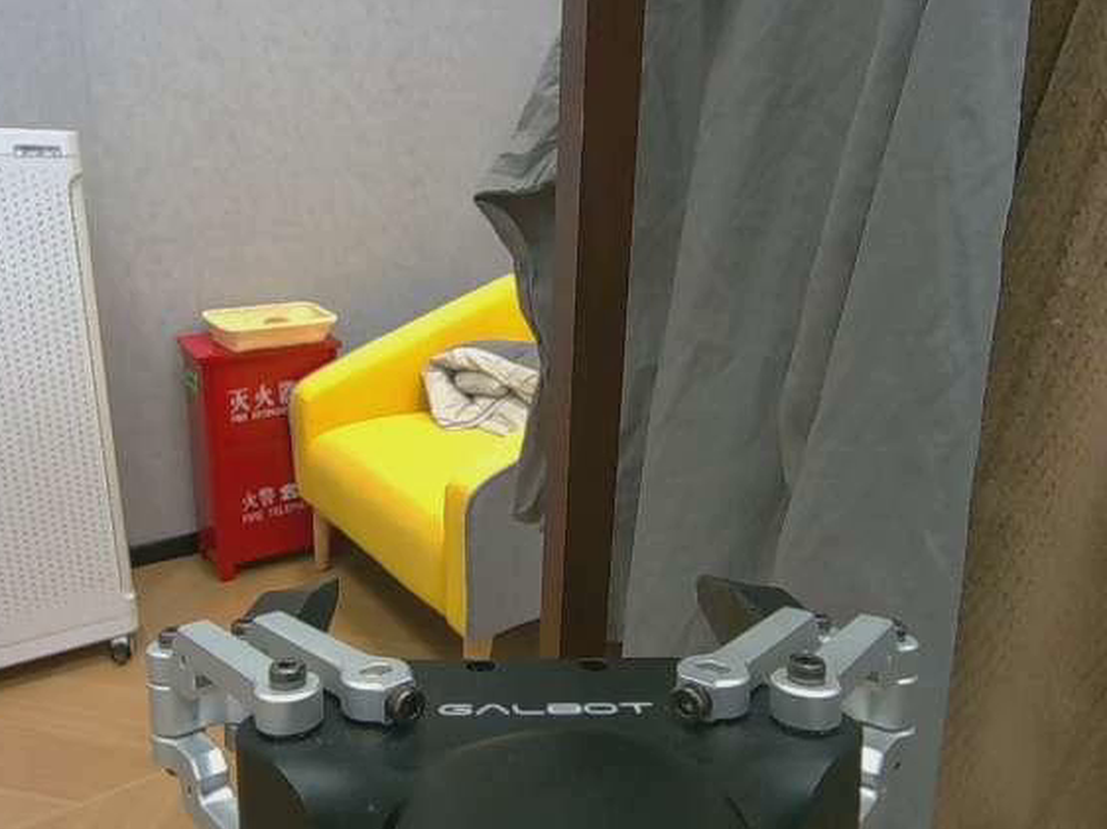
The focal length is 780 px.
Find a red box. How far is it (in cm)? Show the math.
Pixel: (251, 510)
Edge pixels: (248, 563), (257, 350)
Apparent span = √((257 - 248)² + (563 - 350)²) = 213 px
True span ≈ 53.4 cm
Distance = focal length × true span / apparent span = 780 × 53.4 / 213 = 195.5 cm
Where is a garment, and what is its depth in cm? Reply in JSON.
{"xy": [828, 127], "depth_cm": 33.0}
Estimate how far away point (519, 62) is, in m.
2.248
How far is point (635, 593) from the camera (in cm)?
45.1
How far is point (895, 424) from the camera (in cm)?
27.1
